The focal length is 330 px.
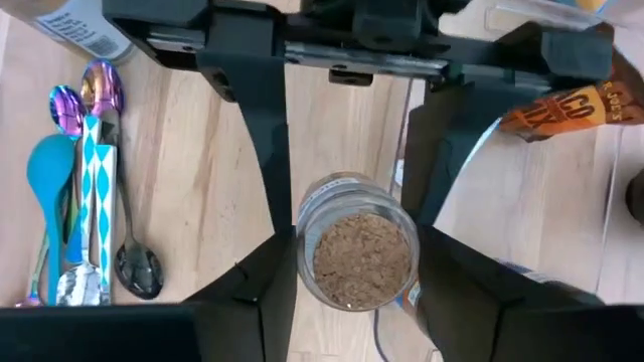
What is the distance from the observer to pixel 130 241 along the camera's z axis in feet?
0.938

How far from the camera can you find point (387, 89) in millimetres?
315

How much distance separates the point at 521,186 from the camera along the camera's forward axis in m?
0.326

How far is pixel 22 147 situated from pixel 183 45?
280mm

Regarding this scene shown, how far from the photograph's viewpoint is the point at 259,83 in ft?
0.363

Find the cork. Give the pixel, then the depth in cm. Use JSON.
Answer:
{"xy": [358, 250], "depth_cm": 9.7}

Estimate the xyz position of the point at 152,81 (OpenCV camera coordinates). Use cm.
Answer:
(-15.7, -9.3, 29.4)

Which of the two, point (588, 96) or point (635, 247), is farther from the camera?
point (635, 247)

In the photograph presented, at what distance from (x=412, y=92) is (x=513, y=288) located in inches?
11.09

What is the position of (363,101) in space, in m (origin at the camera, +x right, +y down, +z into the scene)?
(0.039, -0.079, 0.313)

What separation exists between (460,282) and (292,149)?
0.247 metres

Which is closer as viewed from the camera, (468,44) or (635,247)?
(468,44)

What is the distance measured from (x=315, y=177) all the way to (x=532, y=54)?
0.212 m

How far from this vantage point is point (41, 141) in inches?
11.01

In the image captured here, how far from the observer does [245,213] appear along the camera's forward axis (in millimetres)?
302

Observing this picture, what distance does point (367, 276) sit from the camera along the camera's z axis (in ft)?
0.322

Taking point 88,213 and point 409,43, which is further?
point 88,213

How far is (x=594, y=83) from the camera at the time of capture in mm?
118
